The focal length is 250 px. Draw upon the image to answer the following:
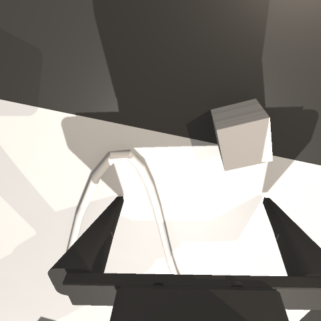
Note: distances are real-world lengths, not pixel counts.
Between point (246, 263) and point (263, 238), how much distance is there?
0.03m

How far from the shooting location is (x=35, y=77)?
0.434ft

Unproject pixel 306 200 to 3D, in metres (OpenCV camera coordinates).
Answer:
(0.102, 0.029, 0.169)

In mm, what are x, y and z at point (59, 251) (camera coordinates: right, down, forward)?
(-82, 75, 213)

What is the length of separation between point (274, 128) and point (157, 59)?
0.08 metres

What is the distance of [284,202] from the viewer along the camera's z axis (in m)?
0.17

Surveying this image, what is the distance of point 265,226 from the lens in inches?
7.28

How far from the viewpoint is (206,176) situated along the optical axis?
161 mm

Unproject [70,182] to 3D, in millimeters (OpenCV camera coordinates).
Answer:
(-59, 14, 170)

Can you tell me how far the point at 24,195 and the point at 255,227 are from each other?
6.60 inches

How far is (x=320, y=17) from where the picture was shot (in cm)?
10.8

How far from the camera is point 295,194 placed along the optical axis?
166mm

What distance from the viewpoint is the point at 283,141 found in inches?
5.68

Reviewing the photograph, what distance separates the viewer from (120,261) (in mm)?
217

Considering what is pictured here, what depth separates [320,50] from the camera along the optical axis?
116mm
